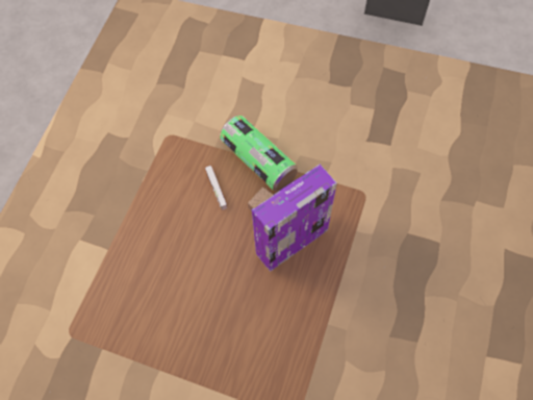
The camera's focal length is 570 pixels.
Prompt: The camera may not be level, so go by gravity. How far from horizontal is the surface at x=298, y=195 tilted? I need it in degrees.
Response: 0°.

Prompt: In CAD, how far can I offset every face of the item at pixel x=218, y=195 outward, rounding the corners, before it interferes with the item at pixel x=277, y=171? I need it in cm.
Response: 4.2 cm.

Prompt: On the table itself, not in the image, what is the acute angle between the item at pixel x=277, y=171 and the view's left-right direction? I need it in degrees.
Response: 47°.

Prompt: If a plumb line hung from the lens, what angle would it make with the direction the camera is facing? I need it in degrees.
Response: 26°.

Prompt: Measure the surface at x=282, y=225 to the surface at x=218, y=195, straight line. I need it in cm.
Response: 19.3 cm.

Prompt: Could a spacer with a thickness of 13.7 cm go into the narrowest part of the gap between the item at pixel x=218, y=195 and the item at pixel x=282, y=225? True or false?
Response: False.

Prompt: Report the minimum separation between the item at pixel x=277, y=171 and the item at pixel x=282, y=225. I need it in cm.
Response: 5.9 cm.

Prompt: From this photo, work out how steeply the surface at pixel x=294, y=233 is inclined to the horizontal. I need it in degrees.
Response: 90°.

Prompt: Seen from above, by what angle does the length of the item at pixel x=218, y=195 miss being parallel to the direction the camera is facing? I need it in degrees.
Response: 19°.

